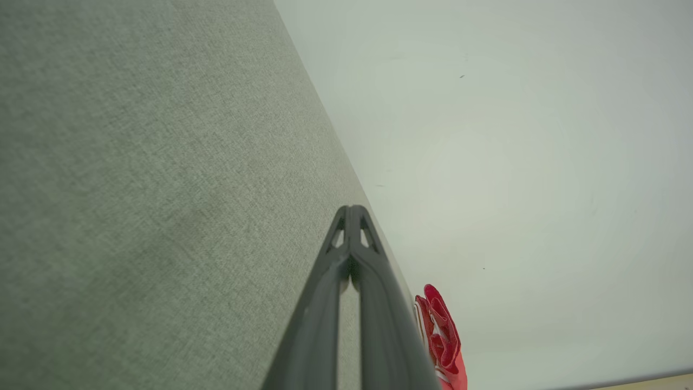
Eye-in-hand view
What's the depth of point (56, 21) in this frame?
9.6 cm
